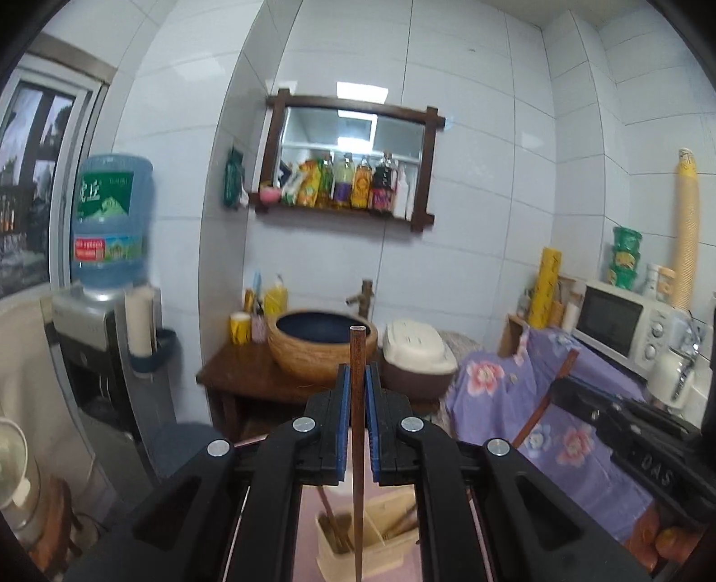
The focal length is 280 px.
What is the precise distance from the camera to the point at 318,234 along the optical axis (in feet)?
3.68

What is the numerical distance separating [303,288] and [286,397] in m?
0.52

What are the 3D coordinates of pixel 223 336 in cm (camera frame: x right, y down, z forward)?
(-51.6, 17.2, 96.3)

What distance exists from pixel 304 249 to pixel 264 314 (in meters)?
0.31

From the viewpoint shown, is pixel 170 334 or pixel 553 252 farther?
pixel 553 252

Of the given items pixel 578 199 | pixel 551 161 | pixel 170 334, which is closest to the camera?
pixel 170 334

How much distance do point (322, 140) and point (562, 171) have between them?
1.20 m

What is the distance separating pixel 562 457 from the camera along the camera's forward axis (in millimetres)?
595

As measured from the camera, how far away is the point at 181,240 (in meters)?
0.71

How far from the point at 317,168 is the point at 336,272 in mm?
433

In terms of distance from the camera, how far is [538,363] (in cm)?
93.6

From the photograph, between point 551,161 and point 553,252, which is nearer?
point 553,252

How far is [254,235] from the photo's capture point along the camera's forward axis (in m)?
1.11

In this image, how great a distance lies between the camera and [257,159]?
103.4 centimetres

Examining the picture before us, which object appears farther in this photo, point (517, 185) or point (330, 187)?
point (517, 185)

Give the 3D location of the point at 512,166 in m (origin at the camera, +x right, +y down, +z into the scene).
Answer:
(0.736, -0.601, 1.085)

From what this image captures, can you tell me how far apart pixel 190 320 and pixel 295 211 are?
1.973 ft

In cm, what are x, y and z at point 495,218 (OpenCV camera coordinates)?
(63.5, -33.9, 113.8)

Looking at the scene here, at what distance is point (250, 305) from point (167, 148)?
702 mm

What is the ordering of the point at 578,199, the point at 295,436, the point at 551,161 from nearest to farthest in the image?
1. the point at 295,436
2. the point at 578,199
3. the point at 551,161

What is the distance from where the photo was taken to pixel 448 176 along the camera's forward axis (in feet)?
3.58

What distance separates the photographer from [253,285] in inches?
43.45

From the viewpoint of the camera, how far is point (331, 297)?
1.18 meters
